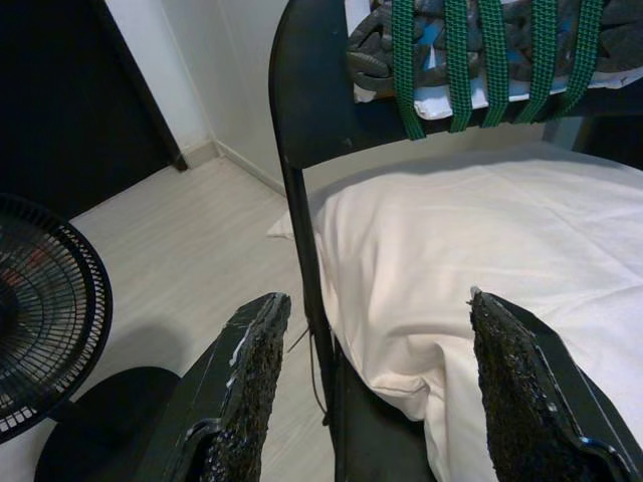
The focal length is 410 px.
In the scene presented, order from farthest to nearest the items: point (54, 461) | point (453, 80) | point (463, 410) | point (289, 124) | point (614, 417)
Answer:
point (54, 461) → point (289, 124) → point (453, 80) → point (463, 410) → point (614, 417)

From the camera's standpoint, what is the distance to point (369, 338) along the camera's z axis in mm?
324

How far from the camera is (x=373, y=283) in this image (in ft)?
1.090

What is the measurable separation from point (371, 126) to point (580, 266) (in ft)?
0.679

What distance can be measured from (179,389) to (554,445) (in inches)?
2.59

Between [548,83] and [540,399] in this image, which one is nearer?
[540,399]

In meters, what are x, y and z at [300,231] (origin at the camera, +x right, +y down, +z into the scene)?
(-0.029, -0.013, 0.431)

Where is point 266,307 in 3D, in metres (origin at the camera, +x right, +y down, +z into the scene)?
(-0.015, 0.016, 0.100)

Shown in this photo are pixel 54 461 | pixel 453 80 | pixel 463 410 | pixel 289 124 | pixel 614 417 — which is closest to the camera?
pixel 614 417

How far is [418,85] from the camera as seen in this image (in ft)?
1.090

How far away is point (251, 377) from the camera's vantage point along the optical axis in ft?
0.268

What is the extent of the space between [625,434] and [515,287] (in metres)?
0.215

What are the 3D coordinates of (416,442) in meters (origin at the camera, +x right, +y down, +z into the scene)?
(0.081, 0.183, 0.376)

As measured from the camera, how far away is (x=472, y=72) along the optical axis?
0.323 meters

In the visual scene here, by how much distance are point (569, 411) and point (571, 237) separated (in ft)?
0.878

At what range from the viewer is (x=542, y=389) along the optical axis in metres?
0.073

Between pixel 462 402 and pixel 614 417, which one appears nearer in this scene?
pixel 614 417

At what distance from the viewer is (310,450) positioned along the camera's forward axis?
2.580 feet

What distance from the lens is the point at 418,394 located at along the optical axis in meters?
0.293

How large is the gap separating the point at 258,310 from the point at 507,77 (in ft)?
1.019

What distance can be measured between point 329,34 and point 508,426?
340 millimetres

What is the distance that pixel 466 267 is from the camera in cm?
29.3

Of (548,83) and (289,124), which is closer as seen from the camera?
(548,83)
